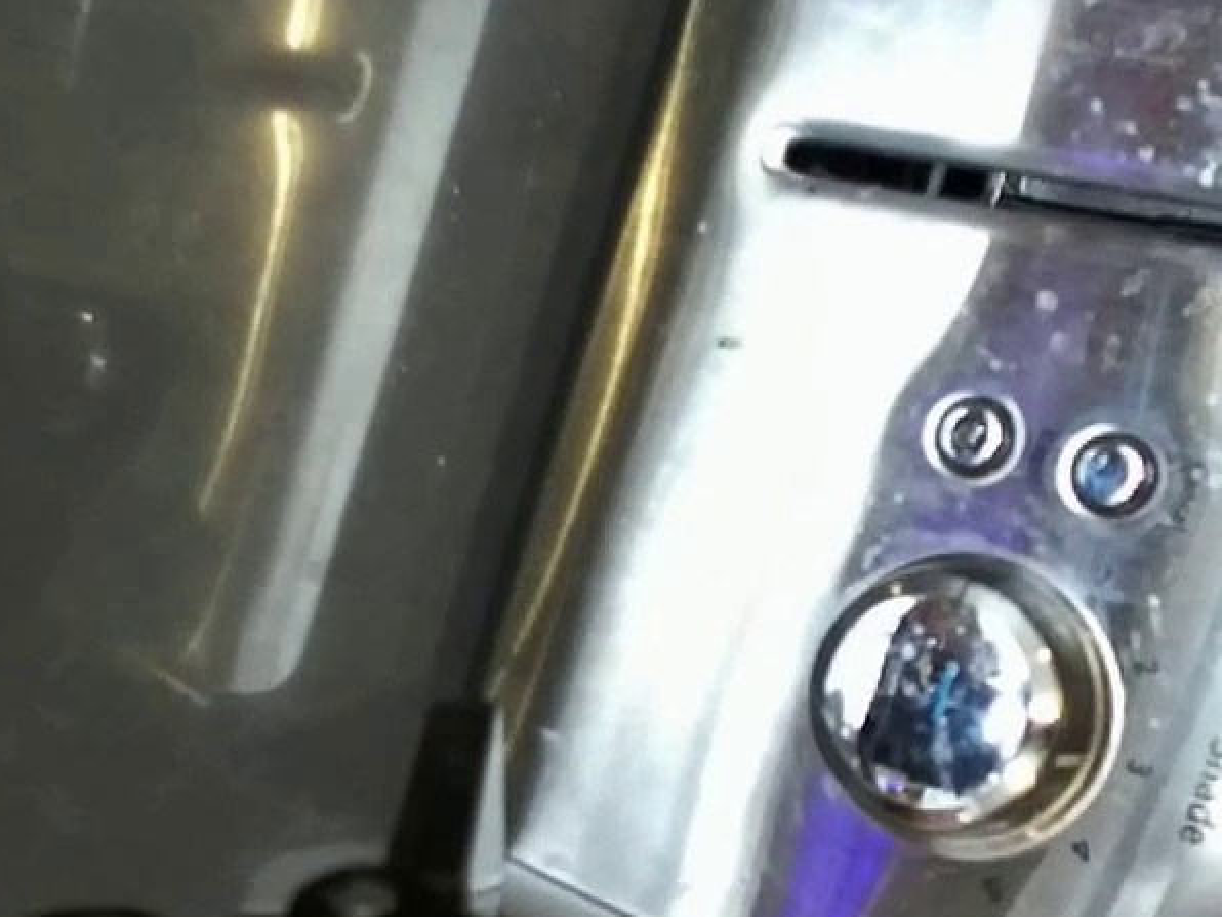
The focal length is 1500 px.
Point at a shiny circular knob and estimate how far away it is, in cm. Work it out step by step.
Location: (964, 678)
Edge pixels: (827, 634), (1098, 770)
Apparent size = √((1098 - 827)² + (770 - 634)²) = 303 px
Real size ≈ 4.0 cm
Distance = focal length · real size / apparent size = 1500 · 4.0 / 303 = 19.8 cm
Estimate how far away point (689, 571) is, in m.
0.23
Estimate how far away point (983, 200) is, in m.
0.21
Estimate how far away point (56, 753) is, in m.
0.22
